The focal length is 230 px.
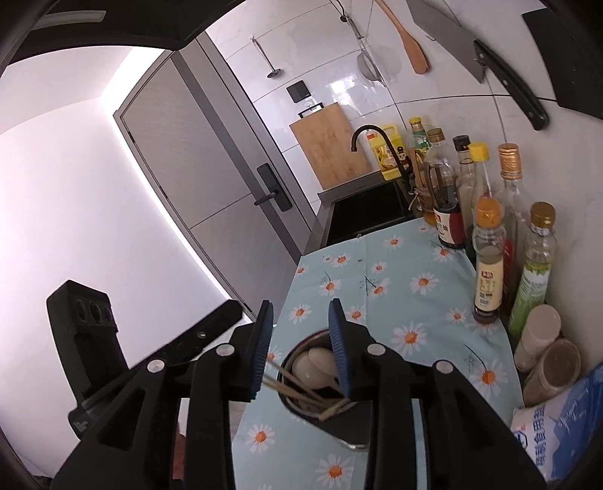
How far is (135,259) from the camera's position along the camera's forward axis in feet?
3.92

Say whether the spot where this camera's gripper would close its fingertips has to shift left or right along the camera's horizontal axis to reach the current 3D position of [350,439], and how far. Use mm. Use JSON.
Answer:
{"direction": "right", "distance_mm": 61}

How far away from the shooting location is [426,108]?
1.555 feet

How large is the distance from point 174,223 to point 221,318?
160.1 centimetres

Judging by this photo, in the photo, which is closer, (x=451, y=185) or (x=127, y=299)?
(x=451, y=185)

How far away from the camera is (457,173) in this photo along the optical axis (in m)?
0.34

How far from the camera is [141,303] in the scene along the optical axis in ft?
3.81

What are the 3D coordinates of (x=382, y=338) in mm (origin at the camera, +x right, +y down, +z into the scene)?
(147, 157, 370)

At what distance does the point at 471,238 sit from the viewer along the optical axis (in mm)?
357

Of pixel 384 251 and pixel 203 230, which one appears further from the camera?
pixel 203 230

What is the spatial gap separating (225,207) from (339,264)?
3.160 ft

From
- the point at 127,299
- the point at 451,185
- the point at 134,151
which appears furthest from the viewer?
the point at 134,151

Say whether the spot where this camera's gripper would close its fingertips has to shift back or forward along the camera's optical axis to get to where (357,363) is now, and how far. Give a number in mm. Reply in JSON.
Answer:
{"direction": "back", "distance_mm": 61}

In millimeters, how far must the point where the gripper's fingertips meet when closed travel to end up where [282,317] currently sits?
453

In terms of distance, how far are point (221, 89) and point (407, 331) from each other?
1.28m

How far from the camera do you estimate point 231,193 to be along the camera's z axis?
4.236 ft

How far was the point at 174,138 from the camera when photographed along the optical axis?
113.7cm

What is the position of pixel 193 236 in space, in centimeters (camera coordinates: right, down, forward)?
(-74.9, -9.4, 153.0)

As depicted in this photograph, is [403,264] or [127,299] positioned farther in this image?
[127,299]

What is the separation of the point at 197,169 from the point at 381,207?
105.6 cm

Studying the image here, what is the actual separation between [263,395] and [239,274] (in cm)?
131.2

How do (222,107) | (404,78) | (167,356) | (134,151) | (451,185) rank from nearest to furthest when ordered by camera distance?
(167,356) → (451,185) → (404,78) → (222,107) → (134,151)

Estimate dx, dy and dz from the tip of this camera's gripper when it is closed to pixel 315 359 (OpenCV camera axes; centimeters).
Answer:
(1.6, 7.9, 9.6)

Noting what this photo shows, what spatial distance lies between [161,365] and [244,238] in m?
1.43

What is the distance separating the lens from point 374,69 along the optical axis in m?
0.65

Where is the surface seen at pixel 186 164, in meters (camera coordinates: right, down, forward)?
(-0.691, -0.522, 1.230)

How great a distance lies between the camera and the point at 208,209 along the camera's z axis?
138.0 cm
